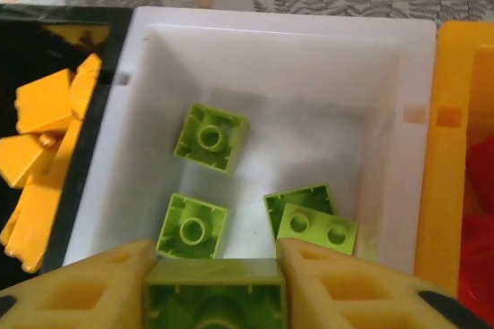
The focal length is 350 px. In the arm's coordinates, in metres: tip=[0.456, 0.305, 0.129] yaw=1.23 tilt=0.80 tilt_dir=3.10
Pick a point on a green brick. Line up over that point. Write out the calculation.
Green brick: at (214, 301)
Spot straight below the gripper: (215, 255)
Error right in the image ~ 0.004 m
Error up in the image ~ -0.009 m
Image right, in the arm's axes = (cos(yaw), sin(yaw)) = (cos(1.23), sin(1.23)) = (0.334, 0.942)
Image up, in the arm's axes = (-sin(yaw), cos(yaw)) = (-0.942, 0.334)
Move = error right * image right + error up * image up = 0.004 * (0.334, 0.942) + (-0.009) * (-0.942, 0.334) = (0.010, 0.001) m
New position = tip + move = (0.456, 0.305) + (0.010, 0.001) = (0.466, 0.306) m
Length of the move = sqrt(0.010**2 + 0.001**2) = 0.010 m
Already lined up (within 0.02 m)? 0.010 < 0.02, so yes
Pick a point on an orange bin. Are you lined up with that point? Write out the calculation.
Orange bin: at (449, 131)
Spot straight below the gripper: (215, 255)
Error right in the image ~ 0.071 m
Error up in the image ~ 0.035 m
Image right, in the arm's axes = (cos(yaw), sin(yaw)) = (cos(1.23), sin(1.23)) = (0.334, 0.942)
Image up, in the arm's axes = (-sin(yaw), cos(yaw)) = (-0.942, 0.334)
Move = error right * image right + error up * image up = 0.071 * (0.334, 0.942) + 0.035 * (-0.942, 0.334) = (-0.009, 0.079) m
New position = tip + move = (0.456, 0.305) + (-0.009, 0.079) = (0.447, 0.384) m
Length of the move = sqrt((-0.009)**2 + 0.079**2) = 0.080 m
Lined up (within 0.02 m)? 0.080 >= 0.02, so no
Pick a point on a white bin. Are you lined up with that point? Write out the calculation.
White bin: at (280, 42)
Spot straight below the gripper: (215, 255)
Error right in the image ~ 0.020 m
Error up in the image ~ 0.078 m
Image right, in the arm's axes = (cos(yaw), sin(yaw)) = (cos(1.23), sin(1.23)) = (0.334, 0.942)
Image up, in the arm's axes = (-sin(yaw), cos(yaw)) = (-0.942, 0.334)
Move = error right * image right + error up * image up = 0.020 * (0.334, 0.942) + 0.078 * (-0.942, 0.334) = (-0.067, 0.045) m
New position = tip + move = (0.456, 0.305) + (-0.067, 0.045) = (0.389, 0.350) m
Length of the move = sqrt((-0.067)**2 + 0.045**2) = 0.081 m
Lined up (within 0.02 m)? 0.081 >= 0.02, so no
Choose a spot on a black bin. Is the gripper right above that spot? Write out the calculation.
Black bin: at (29, 11)
Spot straight below the gripper: (215, 255)
Error right in the image ~ -0.102 m
Error up in the image ~ 0.114 m
Image right, in the arm's axes = (cos(yaw), sin(yaw)) = (cos(1.23), sin(1.23)) = (0.334, 0.942)
Image up, in the arm's axes = (-sin(yaw), cos(yaw)) = (-0.942, 0.334)
Move = error right * image right + error up * image up = -0.102 * (0.334, 0.942) + 0.114 * (-0.942, 0.334) = (-0.141, -0.058) m
New position = tip + move = (0.456, 0.305) + (-0.141, -0.058) = (0.315, 0.247) m
Length of the move = sqrt((-0.141)**2 + (-0.058)**2) = 0.152 m
Lined up (within 0.02 m)? 0.152 >= 0.02, so no
